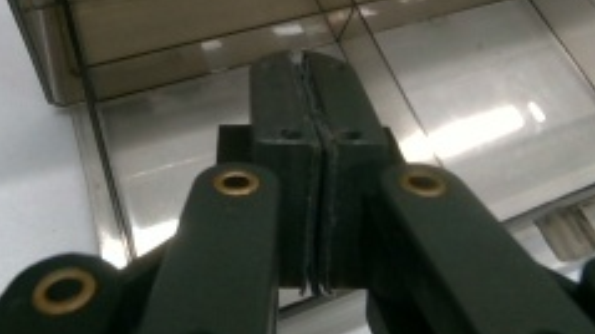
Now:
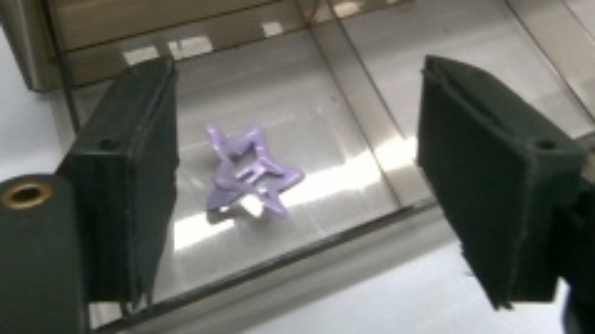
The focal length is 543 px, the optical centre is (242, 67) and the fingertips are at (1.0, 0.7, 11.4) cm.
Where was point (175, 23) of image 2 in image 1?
[202, 38]
